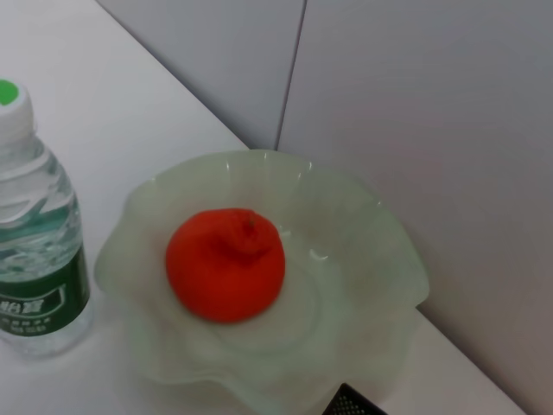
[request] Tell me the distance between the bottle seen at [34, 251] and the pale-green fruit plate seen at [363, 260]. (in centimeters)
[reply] 23 centimeters
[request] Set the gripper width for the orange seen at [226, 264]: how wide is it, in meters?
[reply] 0.08 meters
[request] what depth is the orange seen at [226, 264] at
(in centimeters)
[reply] 35 centimeters
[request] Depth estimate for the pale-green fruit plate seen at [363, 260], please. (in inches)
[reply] 16 inches
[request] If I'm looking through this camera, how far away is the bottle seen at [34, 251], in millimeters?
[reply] 265 millimeters
